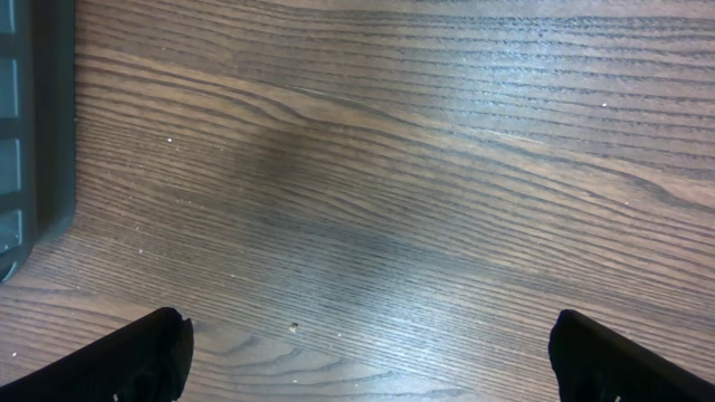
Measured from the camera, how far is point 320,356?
0.24 meters

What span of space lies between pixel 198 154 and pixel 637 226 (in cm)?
25.2

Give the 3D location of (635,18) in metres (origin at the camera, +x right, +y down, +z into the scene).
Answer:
(0.131, -0.088, 0.171)

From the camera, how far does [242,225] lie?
8.79 inches

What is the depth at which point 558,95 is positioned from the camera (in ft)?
0.60

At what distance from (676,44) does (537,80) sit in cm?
6.4

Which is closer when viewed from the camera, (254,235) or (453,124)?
(453,124)

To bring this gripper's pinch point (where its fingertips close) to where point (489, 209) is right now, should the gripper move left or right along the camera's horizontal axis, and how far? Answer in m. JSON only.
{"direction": "right", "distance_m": 0.075}

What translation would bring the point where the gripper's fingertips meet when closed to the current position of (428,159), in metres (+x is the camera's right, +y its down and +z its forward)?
(0.039, -0.057, 0.105)

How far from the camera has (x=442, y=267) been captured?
217 millimetres

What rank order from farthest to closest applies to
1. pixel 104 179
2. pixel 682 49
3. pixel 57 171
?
pixel 104 179, pixel 57 171, pixel 682 49

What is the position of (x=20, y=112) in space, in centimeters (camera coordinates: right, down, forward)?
(-15.9, -4.2, 16.9)

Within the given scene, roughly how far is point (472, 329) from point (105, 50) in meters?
0.27

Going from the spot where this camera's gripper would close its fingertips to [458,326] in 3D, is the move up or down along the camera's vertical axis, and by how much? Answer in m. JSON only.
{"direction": "down", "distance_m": 0.044}

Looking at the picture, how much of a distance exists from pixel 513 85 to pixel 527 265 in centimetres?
10.2

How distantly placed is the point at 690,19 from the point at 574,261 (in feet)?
0.42

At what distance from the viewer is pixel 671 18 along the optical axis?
0.17 metres

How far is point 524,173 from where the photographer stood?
196 mm

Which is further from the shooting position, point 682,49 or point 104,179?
point 104,179

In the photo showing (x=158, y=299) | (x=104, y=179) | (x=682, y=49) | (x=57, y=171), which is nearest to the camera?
(x=682, y=49)

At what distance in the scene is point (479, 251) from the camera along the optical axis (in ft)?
0.69

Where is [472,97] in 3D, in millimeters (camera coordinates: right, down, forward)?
(59, -55, 189)

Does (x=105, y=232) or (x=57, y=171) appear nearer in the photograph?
(x=57, y=171)

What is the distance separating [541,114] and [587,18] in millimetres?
48

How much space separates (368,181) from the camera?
8.15 inches

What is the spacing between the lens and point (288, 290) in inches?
9.17

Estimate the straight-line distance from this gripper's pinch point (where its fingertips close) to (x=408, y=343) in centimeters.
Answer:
15.4
